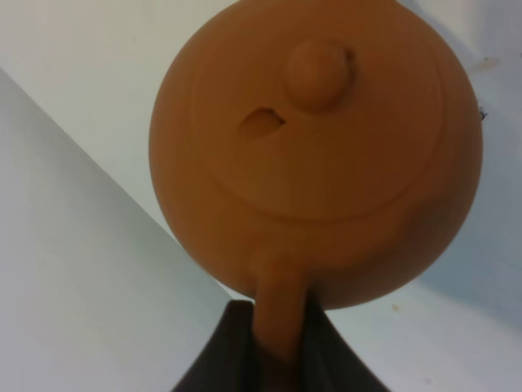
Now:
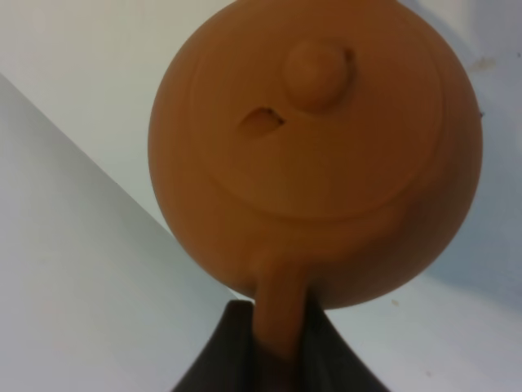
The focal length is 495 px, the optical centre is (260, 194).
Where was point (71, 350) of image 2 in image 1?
[67, 349]
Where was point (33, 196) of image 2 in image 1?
[34, 194]
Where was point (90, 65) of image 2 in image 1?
[94, 64]
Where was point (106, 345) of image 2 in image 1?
[102, 345]
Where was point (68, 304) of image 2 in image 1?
[65, 303]
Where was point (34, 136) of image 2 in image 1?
[36, 135]
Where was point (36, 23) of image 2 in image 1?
[41, 21]
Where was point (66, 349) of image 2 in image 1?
[62, 348]
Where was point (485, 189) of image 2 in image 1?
[486, 193]
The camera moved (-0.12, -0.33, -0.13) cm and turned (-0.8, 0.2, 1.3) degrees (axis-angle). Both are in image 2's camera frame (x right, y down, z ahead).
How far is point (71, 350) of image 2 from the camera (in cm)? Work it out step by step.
In image 1: (67, 349)
Lens distortion: small
Without the rotation = (67, 349) rotated by (0.8, -0.2, -1.3) degrees = (69, 346)
Shift in y = 346 − 350 = -4 px, too small to triangulate
Depth ≈ 39.4 cm
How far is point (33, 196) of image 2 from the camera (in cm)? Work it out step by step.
In image 1: (34, 194)
Lens distortion: small
Without the rotation = (34, 194) rotated by (0.8, -0.2, -1.3) degrees = (32, 192)
Shift in y = 192 − 196 = -4 px, too small to triangulate
Depth ≈ 45.5 cm
